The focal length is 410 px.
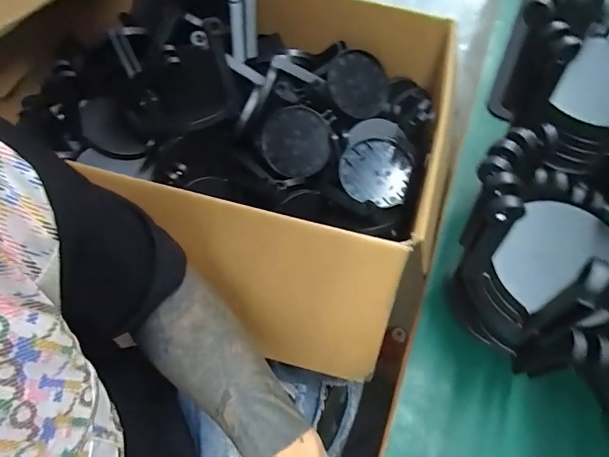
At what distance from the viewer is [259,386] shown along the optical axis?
1.149 feet

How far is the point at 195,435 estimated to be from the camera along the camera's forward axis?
1.488ft

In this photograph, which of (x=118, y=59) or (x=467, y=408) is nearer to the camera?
(x=467, y=408)

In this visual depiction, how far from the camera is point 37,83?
640 mm

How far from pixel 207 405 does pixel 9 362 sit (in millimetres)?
168

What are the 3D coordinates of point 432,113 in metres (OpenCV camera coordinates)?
(0.152, -0.136, 0.479)

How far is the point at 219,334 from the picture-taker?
0.36 metres

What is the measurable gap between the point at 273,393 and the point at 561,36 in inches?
13.49

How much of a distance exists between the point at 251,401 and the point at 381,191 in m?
0.31

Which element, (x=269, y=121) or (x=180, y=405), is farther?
(x=269, y=121)

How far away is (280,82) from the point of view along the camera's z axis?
1.967 feet

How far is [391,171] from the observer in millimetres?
547

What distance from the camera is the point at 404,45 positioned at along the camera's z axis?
1.970 feet

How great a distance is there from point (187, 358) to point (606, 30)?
46.8 cm

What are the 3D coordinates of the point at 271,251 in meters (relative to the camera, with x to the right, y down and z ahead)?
(-0.031, 0.023, 0.405)

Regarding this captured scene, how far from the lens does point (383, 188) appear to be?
540 mm

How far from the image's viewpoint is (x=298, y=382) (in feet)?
1.76

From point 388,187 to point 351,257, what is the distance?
0.17 meters

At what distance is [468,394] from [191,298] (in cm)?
26.0

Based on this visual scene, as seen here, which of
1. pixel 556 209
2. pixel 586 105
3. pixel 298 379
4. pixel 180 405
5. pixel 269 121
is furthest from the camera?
pixel 269 121

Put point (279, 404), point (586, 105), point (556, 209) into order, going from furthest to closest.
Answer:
point (586, 105)
point (279, 404)
point (556, 209)

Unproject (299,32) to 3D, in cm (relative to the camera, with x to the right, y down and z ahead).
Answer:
(-0.7, -30.6, 64.7)

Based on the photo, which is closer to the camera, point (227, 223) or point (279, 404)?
point (279, 404)
